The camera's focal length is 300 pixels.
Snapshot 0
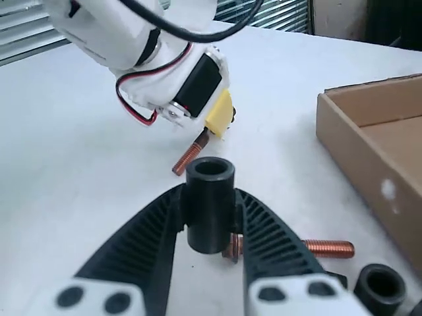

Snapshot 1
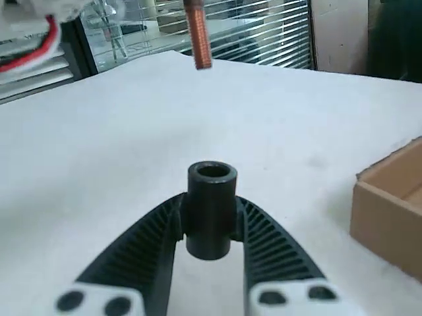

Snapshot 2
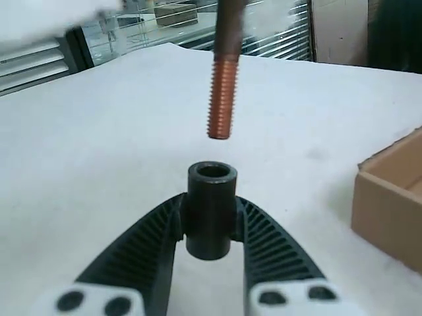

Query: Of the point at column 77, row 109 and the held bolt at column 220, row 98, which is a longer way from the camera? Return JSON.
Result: {"result": "point at column 77, row 109"}
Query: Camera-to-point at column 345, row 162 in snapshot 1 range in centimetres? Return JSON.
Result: {"result_cm": 24.5}
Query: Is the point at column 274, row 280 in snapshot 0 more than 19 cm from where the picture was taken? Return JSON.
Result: {"result": false}
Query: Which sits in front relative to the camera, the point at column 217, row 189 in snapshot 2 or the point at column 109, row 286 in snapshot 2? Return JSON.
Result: {"result": "point at column 109, row 286 in snapshot 2"}
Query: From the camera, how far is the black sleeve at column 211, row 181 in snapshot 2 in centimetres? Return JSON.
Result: {"result_cm": 10.7}
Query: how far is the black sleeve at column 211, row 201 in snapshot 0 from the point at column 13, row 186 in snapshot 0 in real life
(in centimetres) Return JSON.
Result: {"result_cm": 22.1}
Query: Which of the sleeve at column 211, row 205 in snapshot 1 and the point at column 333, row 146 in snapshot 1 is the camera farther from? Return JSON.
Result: {"result": "point at column 333, row 146 in snapshot 1"}
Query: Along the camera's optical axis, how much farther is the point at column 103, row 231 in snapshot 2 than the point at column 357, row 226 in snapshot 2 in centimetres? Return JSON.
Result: {"result_cm": 3.5}
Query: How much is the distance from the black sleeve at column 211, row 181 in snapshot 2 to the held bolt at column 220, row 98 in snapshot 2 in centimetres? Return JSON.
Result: {"result_cm": 3.0}
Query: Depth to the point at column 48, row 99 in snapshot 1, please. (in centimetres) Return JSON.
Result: {"result_cm": 49.2}
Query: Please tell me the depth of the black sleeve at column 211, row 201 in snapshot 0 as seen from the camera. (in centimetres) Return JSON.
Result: {"result_cm": 11.6}
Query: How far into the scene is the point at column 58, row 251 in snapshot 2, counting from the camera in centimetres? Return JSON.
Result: {"result_cm": 18.9}
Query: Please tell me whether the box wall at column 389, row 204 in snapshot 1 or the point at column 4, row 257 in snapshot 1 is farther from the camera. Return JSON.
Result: {"result": "point at column 4, row 257 in snapshot 1"}
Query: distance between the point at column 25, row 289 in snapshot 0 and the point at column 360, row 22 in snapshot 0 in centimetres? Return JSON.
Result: {"result_cm": 128.4}
